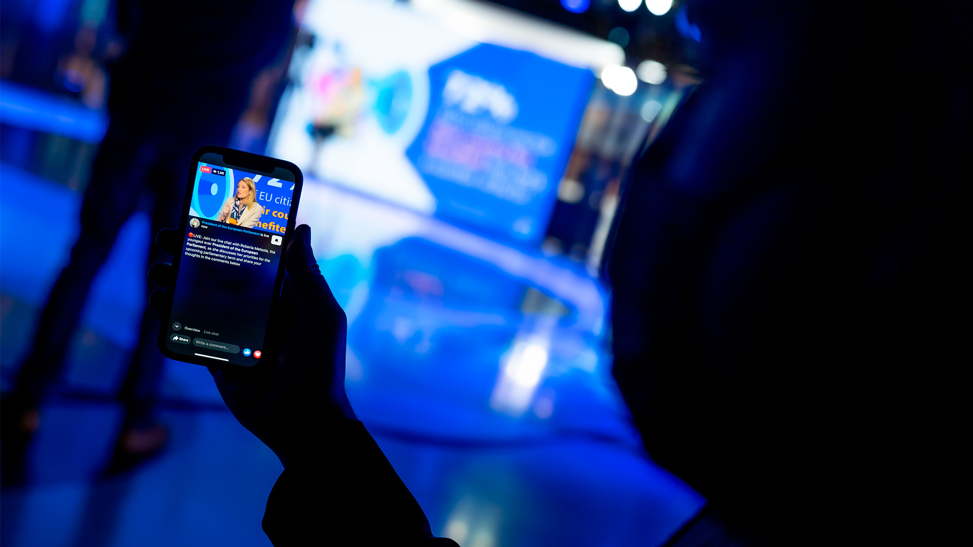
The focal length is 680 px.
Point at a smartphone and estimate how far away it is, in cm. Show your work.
Pixel: (231, 257)
Edge pixels: (207, 364), (250, 154)
Apparent size = √((250 − 207)² + (364 − 154)²) = 214 px
True size ≈ 14.2 cm
Depth = focal length × true size / apparent size = 680 × 14.2 / 214 = 45.1 cm
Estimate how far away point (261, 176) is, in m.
0.449
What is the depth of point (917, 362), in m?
0.361
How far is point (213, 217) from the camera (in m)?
0.445
